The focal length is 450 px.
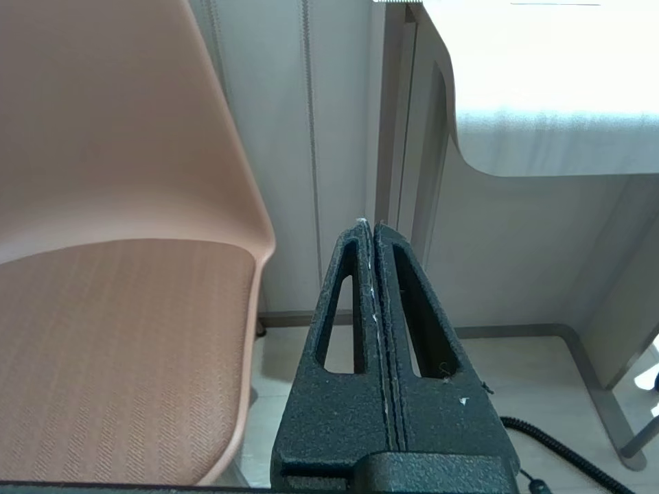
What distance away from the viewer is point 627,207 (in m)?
0.743

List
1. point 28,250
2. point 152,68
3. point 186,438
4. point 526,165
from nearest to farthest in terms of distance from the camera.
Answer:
1. point 526,165
2. point 186,438
3. point 152,68
4. point 28,250

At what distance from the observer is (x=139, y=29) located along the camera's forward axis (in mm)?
499

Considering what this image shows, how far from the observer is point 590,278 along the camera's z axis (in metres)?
0.877

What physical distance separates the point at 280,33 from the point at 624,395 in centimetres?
92.1

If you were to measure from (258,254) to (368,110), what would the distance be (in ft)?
0.903

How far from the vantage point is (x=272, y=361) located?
40.04 inches

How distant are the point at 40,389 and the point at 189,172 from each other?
0.305 meters

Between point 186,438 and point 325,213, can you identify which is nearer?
point 186,438

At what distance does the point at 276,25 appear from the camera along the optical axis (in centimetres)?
58.9

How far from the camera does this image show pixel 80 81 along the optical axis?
1.751 feet

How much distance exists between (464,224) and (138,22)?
58.5 cm

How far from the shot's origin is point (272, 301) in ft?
3.424

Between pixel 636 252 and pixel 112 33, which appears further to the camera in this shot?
pixel 636 252

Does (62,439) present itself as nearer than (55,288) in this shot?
Yes

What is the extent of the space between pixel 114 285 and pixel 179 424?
221 millimetres

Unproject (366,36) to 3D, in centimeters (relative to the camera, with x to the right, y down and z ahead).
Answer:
(5.0, -28.3, 59.9)

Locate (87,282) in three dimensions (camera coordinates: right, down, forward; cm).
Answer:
(-30.7, 4.5, 56.9)

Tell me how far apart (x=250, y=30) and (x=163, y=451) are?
20.25 inches

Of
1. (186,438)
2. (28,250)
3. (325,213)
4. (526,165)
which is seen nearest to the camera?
(526,165)

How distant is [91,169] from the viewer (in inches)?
24.02

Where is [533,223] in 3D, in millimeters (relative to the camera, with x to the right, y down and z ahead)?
(363, -43, 787)

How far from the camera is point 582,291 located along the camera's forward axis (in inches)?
36.11
